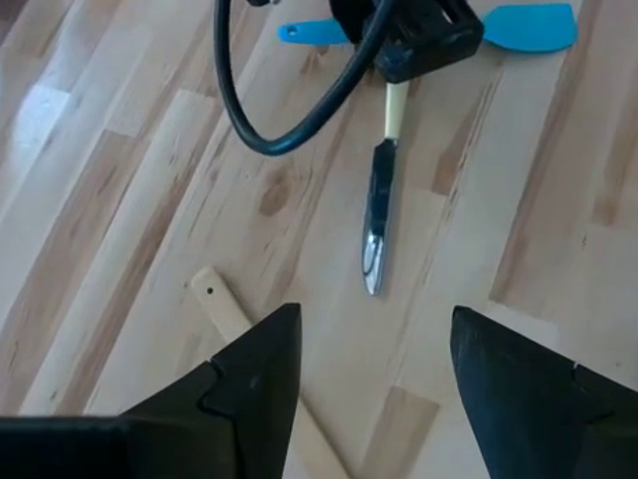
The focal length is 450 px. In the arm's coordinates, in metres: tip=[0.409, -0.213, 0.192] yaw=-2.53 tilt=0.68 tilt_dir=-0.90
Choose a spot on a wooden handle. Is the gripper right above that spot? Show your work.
Wooden handle: pixel (318, 456)
Where the gripper would land: (362, 375)
Offset right in the picture ~ -0.027 m
Offset up in the picture ~ -0.047 m
Picture right, in the arm's axes = (cos(yaw), sin(yaw)) = (cos(-2.53), sin(-2.53)) = (-0.819, -0.574)
Picture up, in the arm's axes = (-sin(yaw), cos(yaw)) = (0.574, -0.819)
Move = offset right * picture right + offset up * picture up = -0.027 * (-0.819, -0.574) + (-0.047) * (0.574, -0.819) = (-0.005, 0.054) m
New position = tip + move = (0.409, -0.213) + (-0.005, 0.054) = (0.404, -0.159) m
Length of the move = sqrt((-0.005)**2 + 0.054**2) = 0.054 m
Lined up (within 0.02 m)? 0.054 >= 0.02, so no
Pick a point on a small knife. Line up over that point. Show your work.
Small knife: pixel (376, 229)
Where the gripper would land: (362, 375)
Offset right in the picture ~ 0.011 m
Offset up in the picture ~ 0.092 m
Picture right, in the arm's axes = (cos(yaw), sin(yaw)) = (cos(-2.53), sin(-2.53)) = (-0.819, -0.574)
Picture up, in the arm's axes = (-sin(yaw), cos(yaw)) = (0.574, -0.819)
Move = offset right * picture right + offset up * picture up = 0.011 * (-0.819, -0.574) + 0.092 * (0.574, -0.819) = (0.044, -0.082) m
New position = tip + move = (0.409, -0.213) + (0.044, -0.082) = (0.453, -0.295) m
Length of the move = sqrt(0.044**2 + (-0.082)**2) = 0.093 m
Lined up before moving (within 0.02 m)? 0.093 >= 0.02, so no
